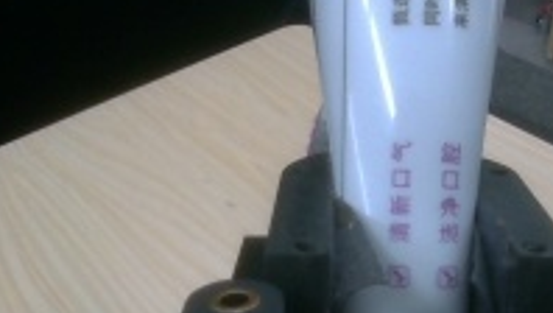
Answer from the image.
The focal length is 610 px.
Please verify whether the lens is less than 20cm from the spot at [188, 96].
nope
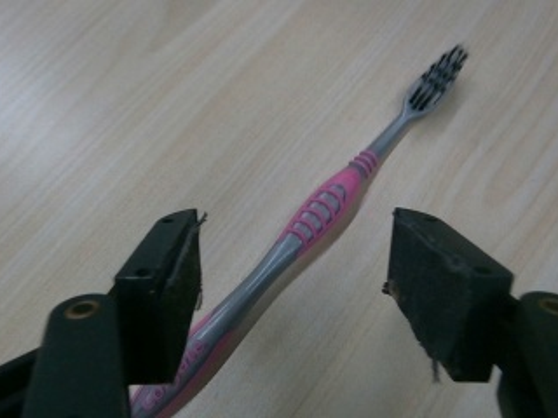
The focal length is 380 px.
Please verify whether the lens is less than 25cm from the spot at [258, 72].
yep
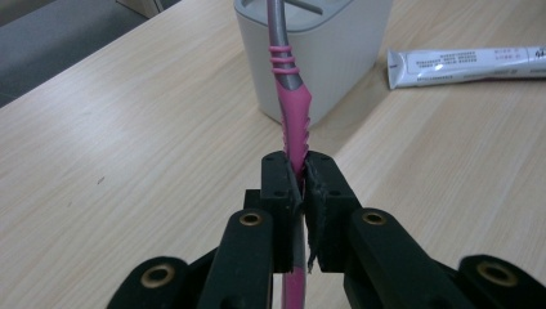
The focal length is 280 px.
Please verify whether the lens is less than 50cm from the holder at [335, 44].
yep
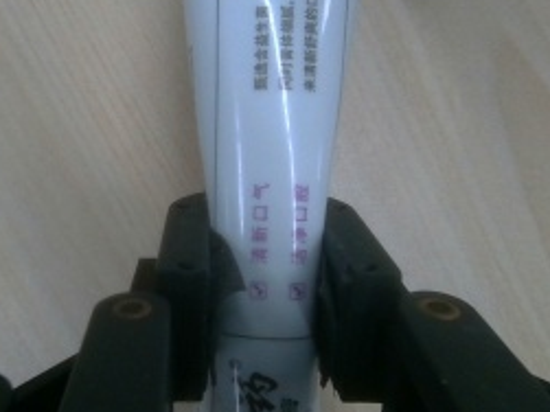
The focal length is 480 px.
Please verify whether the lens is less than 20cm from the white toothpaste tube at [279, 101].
yep
